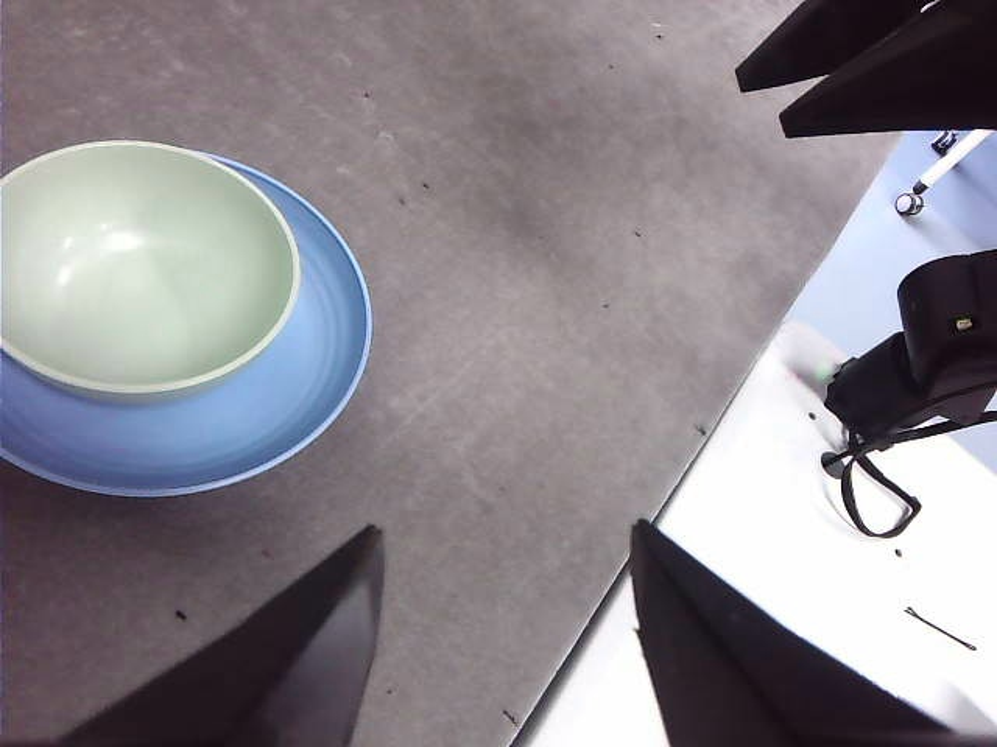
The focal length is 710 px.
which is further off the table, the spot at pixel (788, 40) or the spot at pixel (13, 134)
the spot at pixel (788, 40)
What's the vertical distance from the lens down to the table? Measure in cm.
about 35.4cm
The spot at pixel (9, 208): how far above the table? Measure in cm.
about 7.4cm
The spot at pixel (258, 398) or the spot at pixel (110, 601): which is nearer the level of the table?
the spot at pixel (110, 601)
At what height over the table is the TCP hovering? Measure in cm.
about 24.0cm
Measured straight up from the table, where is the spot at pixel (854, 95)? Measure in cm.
about 25.0cm
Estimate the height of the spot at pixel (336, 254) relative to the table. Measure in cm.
about 4.8cm
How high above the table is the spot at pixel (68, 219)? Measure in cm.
about 6.0cm
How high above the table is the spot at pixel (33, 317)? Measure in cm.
about 4.3cm
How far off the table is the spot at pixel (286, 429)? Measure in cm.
about 4.4cm
